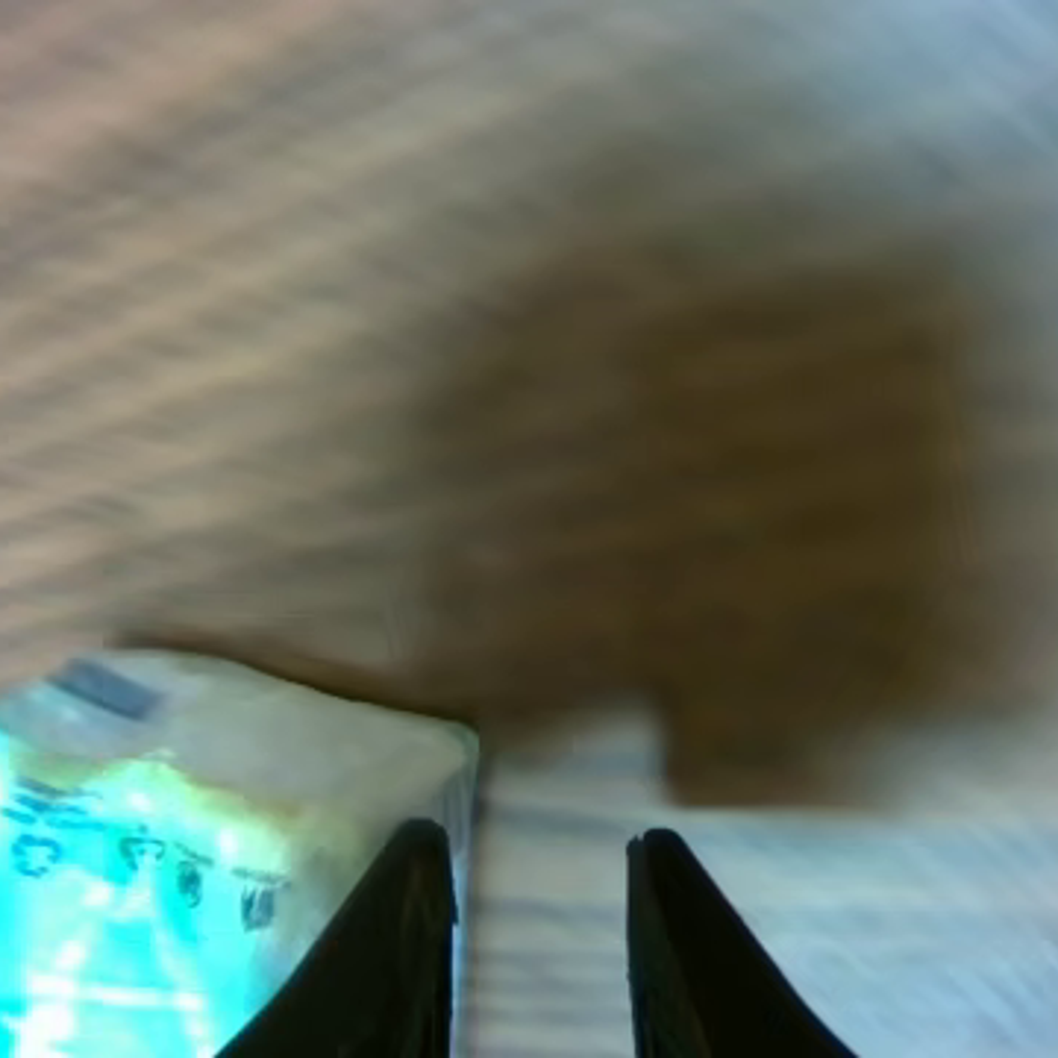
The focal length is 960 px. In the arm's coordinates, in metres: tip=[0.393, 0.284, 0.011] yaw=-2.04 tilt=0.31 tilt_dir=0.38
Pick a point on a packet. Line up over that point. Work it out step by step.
Packet: pixel (183, 794)
Going straight down, the gripper lands at: (597, 793)
Offset right in the image ≈ -0.036 m
Offset up in the image ≈ 0.007 m
Image right, in the arm's axes = (cos(yaw), sin(yaw)) = (cos(-2.04), sin(-2.04)) = (-0.452, -0.892)
Image up, in the arm's axes = (-sin(yaw), cos(yaw)) = (0.892, -0.452)
Move = offset right × image right + offset up × image up = -0.036 × (-0.452, -0.892) + 0.007 × (0.892, -0.452) = (0.023, 0.029) m
New position = tip + move = (0.393, 0.284) + (0.023, 0.029) = (0.416, 0.313) m
Length of the move = √(0.023² + 0.029²) = 0.037 m
Lined up already (within 0.02 m)? 0.037 ≥ 0.02, so no
